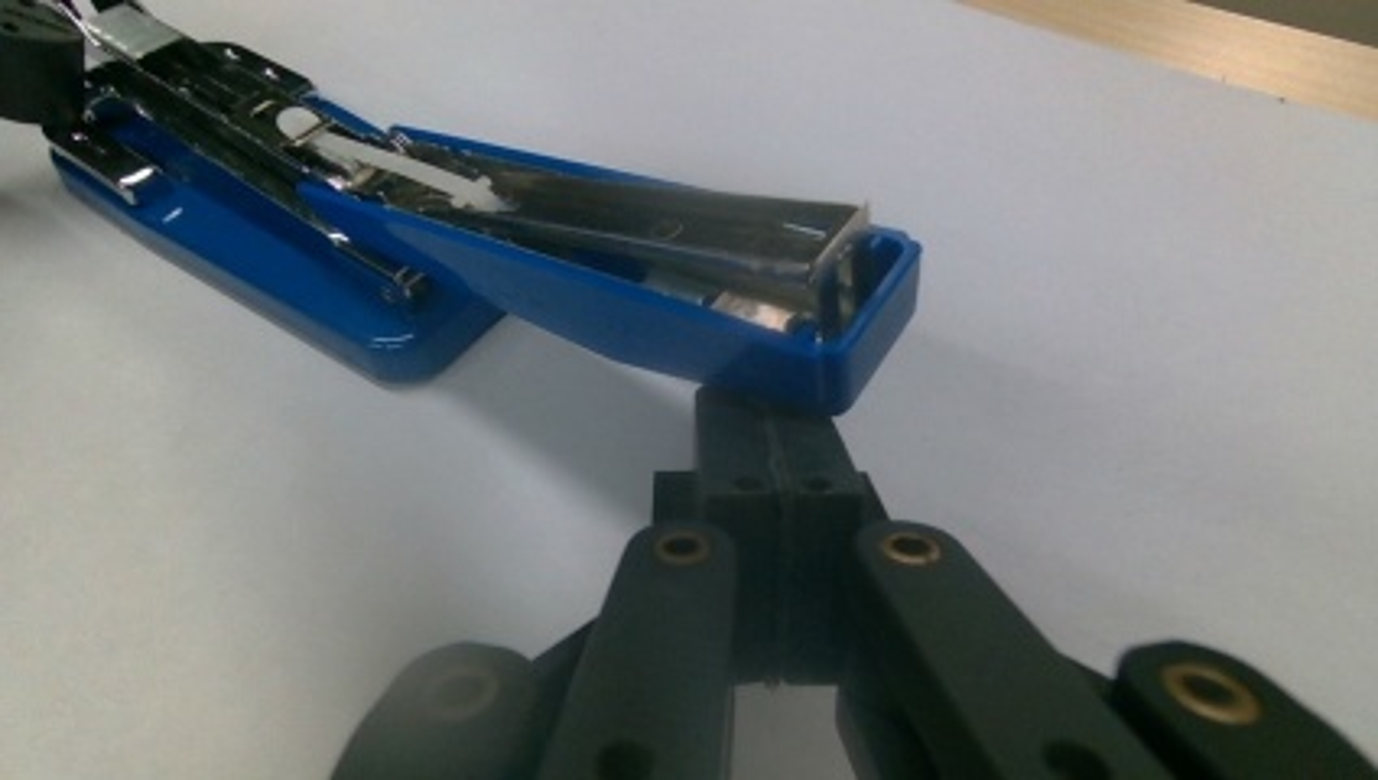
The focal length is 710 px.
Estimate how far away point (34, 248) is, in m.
0.168
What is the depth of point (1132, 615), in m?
0.115
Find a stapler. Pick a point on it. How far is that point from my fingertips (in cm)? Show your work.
Where the fingertips would meet: at (743, 430), depth ≈ 11.2 cm
Stapler: at (394, 235), depth ≈ 12.5 cm
Forward = object depth − fingertip depth = 12.5 − 11.2 = 1.3 cm
Right of the fingertips ≈ -6.1 cm
Down from the fingertips ≈ -3.4 cm
Distance = √(forward² + right² + down²) = √(1.3² + (-6.1)² + (-3.4)²) = 7.1 cm
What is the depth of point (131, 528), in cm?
12.5
